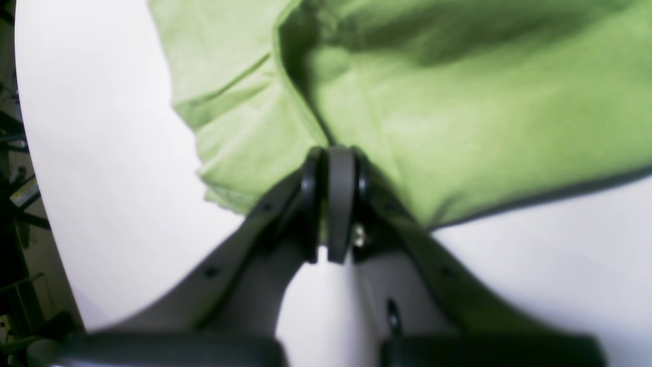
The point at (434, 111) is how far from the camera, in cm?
10
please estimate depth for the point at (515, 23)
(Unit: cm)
9
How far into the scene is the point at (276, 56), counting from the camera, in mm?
116
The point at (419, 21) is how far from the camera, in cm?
10
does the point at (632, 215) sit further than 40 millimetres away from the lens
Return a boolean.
True
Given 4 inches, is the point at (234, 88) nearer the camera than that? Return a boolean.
False
